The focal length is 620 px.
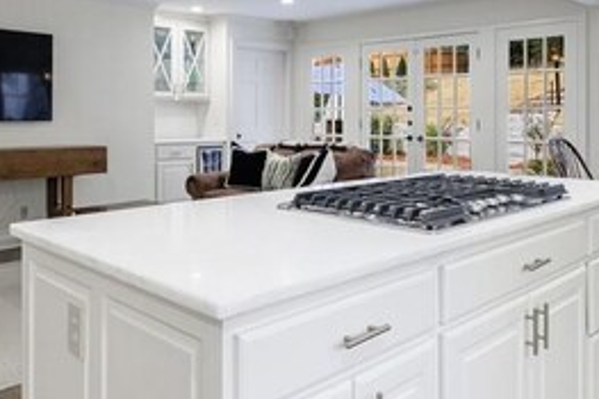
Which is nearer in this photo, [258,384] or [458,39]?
[258,384]

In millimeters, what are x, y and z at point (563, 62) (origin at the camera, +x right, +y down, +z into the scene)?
(2362, -1250, 5514)

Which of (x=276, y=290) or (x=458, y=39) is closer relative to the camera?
(x=276, y=290)

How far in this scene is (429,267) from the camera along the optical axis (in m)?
1.55

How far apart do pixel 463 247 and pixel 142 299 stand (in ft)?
2.70

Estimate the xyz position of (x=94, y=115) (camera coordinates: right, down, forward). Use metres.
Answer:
(-2.04, -0.86, 6.10)

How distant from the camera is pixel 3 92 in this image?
208 inches

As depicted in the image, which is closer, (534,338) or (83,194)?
(534,338)

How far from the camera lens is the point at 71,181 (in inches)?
222

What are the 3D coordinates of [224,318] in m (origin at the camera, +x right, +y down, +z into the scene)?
(-0.13, 0.19, 1.07)

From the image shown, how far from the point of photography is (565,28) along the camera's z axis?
5.43 m

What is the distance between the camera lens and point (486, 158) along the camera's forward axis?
6159mm

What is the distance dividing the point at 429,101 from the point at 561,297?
15.4 ft

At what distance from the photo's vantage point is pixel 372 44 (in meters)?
6.99

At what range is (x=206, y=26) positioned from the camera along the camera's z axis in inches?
291

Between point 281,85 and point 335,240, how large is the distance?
6676 millimetres

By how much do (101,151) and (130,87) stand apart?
0.99 m

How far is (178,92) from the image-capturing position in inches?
289

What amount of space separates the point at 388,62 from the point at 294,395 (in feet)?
20.0

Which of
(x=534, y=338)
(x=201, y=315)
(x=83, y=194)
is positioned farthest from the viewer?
(x=83, y=194)

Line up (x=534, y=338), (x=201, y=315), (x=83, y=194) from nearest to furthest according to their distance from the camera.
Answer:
(x=201, y=315) → (x=534, y=338) → (x=83, y=194)

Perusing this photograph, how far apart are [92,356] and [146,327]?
9.6 inches

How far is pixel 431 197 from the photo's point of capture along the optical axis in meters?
1.97
